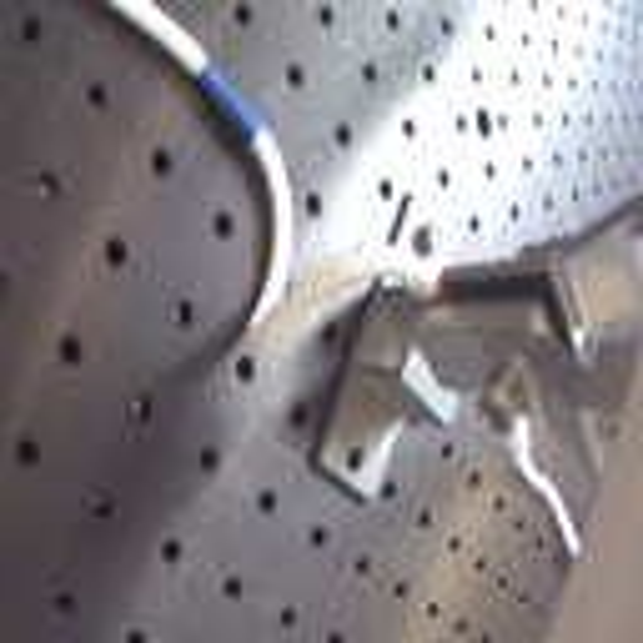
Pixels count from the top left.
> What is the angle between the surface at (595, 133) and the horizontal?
0°
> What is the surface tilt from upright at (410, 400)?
2°
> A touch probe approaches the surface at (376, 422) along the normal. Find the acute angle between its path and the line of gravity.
1°
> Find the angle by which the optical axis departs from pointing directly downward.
35°
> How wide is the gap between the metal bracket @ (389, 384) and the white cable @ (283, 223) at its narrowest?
1 inch
